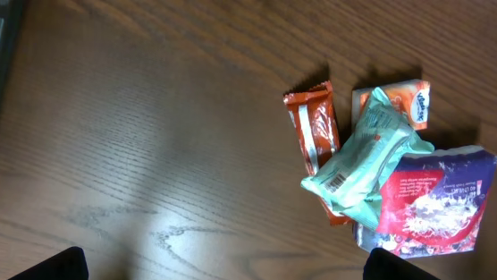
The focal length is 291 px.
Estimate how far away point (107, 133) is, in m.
0.31
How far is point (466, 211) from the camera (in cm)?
31.2
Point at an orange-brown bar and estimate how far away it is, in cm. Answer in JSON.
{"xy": [314, 126], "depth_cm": 31.0}
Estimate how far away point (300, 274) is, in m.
0.40
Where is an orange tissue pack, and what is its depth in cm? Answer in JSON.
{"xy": [406, 97], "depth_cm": 29.3}
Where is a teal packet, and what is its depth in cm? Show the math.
Position in the image: (356, 161)
Endpoints: (333, 212), (405, 118)
Span in the image = √((405 - 333)² + (212 - 118)²) = 118 px
True span ≈ 11.5 cm
Depth = focal length × true span / span in the image = 291 × 11.5 / 118 = 28.4 cm
